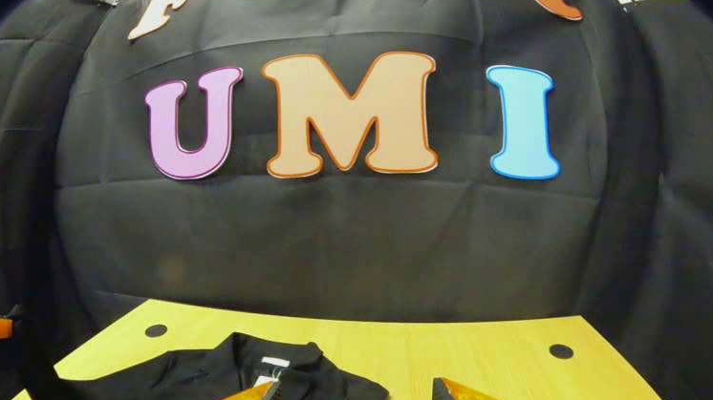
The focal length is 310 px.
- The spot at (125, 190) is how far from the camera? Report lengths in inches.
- Approx. 27.0 inches
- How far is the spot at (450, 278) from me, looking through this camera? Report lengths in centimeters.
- Approx. 65.8 centimeters
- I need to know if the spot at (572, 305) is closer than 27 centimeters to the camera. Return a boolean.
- False
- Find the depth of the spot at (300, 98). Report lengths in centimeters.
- Approx. 63.6 centimeters
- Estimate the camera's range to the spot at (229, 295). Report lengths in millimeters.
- Approx. 701 millimeters
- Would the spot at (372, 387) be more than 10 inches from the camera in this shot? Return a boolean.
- True
